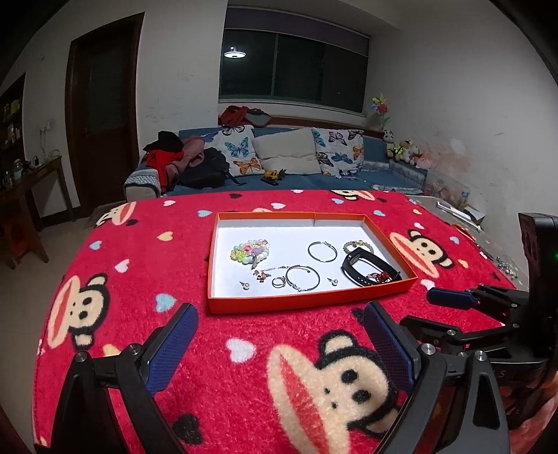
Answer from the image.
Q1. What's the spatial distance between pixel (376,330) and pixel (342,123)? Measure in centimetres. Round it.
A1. 302

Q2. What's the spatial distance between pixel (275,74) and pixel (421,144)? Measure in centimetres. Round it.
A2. 192

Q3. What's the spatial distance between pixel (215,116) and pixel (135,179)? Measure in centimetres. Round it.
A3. 105

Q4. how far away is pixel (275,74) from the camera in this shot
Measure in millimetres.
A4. 2052

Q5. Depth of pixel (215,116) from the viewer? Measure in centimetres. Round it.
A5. 166

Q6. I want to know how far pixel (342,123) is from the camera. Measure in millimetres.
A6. 2488

